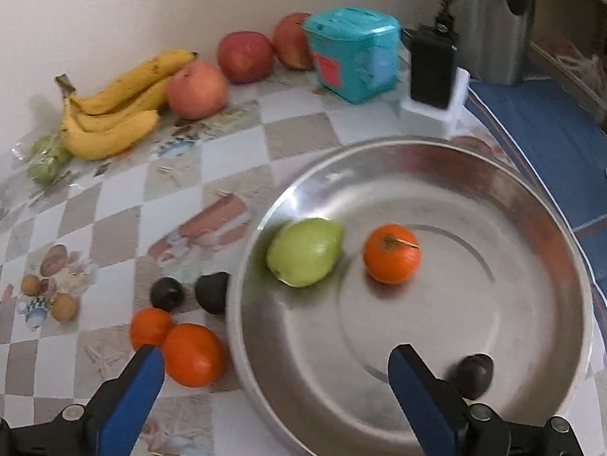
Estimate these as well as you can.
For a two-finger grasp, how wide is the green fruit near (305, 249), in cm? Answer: I'd say 4.1 cm.
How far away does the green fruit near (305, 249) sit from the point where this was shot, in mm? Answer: Roughly 189 mm.
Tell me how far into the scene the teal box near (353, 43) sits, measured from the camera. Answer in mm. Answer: Around 230 mm.
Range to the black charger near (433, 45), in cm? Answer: I'd estimate 17.6 cm.
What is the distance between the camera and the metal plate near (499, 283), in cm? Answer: Approximately 17.6 cm.
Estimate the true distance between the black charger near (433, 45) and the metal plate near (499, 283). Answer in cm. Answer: Straight line: 18.3 cm.
